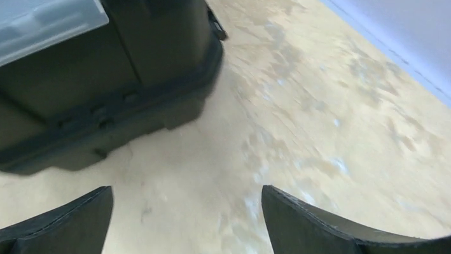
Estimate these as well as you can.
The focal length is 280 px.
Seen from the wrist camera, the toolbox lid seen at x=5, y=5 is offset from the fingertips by 3.2 in to the left.
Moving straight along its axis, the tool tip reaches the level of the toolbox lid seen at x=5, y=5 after 1.7 in.
